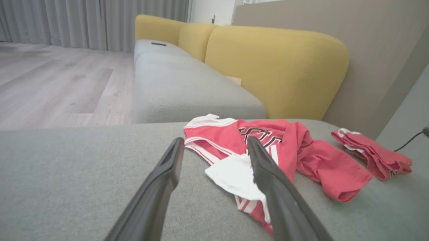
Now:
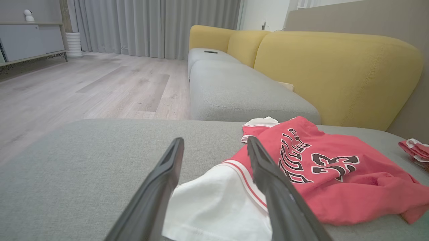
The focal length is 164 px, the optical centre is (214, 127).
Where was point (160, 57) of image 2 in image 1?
[102, 48]
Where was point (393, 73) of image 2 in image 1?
[325, 67]
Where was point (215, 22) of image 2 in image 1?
[163, 11]
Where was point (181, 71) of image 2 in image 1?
[128, 65]
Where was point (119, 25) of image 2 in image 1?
[47, 11]
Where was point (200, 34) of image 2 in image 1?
[146, 24]
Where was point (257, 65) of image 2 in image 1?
[207, 59]
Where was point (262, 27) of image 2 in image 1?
[212, 21]
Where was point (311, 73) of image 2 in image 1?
[256, 68]
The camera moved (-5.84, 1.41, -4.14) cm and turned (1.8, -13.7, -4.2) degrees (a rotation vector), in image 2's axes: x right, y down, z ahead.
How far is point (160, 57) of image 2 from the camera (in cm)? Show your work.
Match in image 1: (102, 48)
Lens distortion: small
Without the rotation = (102, 48) rotated by (-1.8, 13.7, 4.2) degrees = (158, 57)
Shift in x = 158 - 160 = -2 px, too small to triangulate
Estimated depth ~ 340.4 cm
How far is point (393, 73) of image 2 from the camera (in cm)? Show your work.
Match in image 1: (325, 67)
Lens distortion: too large to triangulate
Estimated depth ~ 58.7 cm
